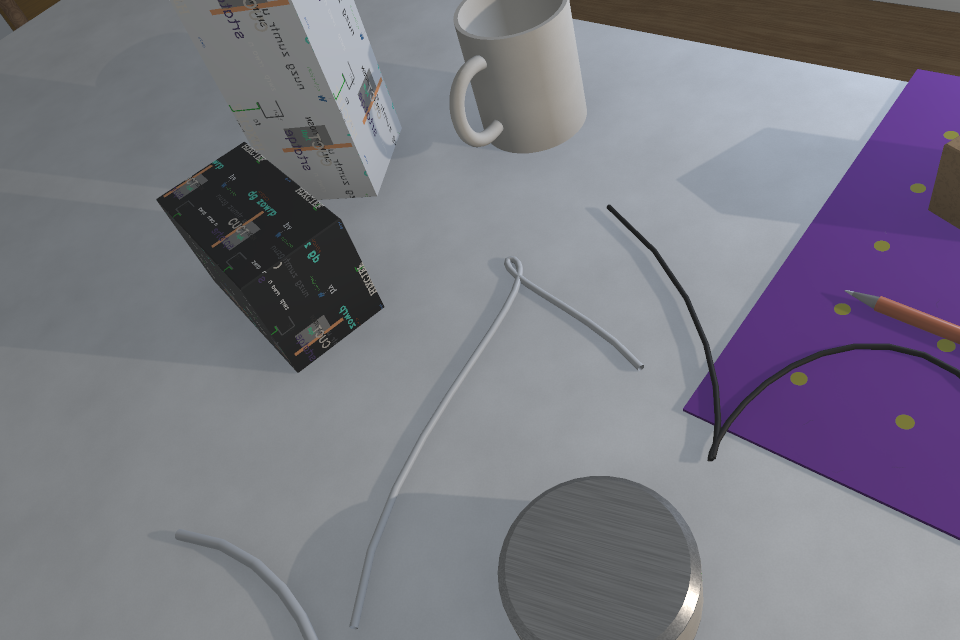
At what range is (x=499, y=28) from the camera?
0.58 metres

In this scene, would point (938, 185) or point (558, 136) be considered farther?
point (558, 136)

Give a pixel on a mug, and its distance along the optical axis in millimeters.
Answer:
(518,74), 524 millimeters

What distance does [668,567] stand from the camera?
328mm

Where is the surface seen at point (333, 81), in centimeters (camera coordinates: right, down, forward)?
(-9.4, -15.2, 51.7)

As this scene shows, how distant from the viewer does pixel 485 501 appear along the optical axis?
406 mm

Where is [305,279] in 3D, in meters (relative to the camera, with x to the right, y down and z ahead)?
(-0.099, -0.023, 0.457)

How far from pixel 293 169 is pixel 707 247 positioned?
0.29 meters

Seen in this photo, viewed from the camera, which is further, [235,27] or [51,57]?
[51,57]

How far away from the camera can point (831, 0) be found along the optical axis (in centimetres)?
214.3

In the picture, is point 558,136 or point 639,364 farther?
point 558,136

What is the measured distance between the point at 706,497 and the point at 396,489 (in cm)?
15.4

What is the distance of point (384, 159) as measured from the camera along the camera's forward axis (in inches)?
23.39

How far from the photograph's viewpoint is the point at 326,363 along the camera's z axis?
0.49 metres

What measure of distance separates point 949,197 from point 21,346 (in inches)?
23.45

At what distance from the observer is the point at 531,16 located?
570mm

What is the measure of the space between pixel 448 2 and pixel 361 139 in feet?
0.82

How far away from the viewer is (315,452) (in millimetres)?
450
